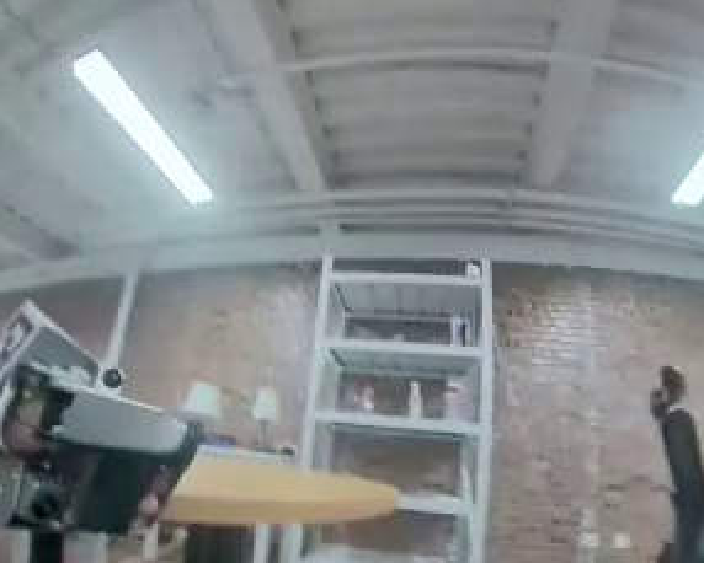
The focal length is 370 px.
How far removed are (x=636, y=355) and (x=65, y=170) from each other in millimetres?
4149

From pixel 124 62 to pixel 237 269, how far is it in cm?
162.4

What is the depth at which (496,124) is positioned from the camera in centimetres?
220.7

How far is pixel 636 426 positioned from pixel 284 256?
8.560 feet

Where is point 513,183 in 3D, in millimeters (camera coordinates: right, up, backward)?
(1116, 715, -2570)

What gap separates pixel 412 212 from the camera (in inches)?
98.43

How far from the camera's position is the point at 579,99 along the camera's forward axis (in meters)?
1.72

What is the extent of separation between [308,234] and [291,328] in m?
0.75

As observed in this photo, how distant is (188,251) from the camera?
3.02 meters

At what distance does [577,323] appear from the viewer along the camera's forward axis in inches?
85.35

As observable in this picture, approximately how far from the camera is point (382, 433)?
6.978 feet

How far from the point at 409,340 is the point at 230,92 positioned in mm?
1848

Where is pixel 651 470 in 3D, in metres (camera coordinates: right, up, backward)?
(1.770, -0.966, -1.645)

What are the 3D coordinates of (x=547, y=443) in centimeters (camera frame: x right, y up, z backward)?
(115.6, -87.6, -187.3)

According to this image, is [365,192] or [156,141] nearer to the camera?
[156,141]

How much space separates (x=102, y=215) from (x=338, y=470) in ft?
10.04

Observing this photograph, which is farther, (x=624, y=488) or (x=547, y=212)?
(x=547, y=212)

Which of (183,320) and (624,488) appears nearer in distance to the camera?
(624,488)

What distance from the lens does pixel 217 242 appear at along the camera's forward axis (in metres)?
3.00

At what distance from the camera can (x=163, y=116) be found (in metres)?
2.20

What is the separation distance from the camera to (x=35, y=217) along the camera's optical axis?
2.99 m
